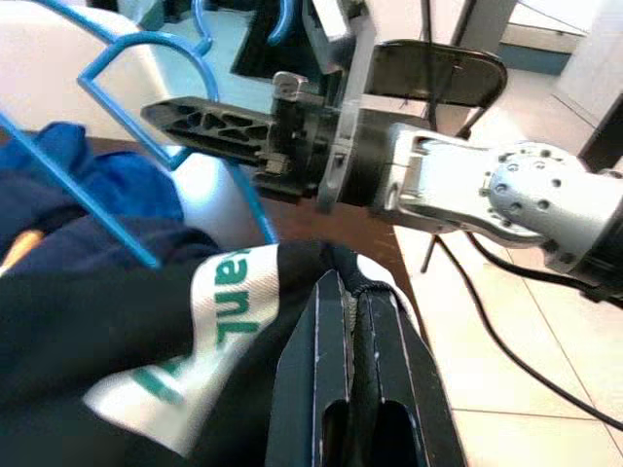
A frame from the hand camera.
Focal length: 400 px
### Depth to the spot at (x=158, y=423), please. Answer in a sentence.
The z-distance from the camera to the spot at (x=158, y=423) is 11 centimetres.

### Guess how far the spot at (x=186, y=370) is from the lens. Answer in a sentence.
From the look of it, the spot at (x=186, y=370) is 11 centimetres from the camera.

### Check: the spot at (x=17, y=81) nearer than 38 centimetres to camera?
No.

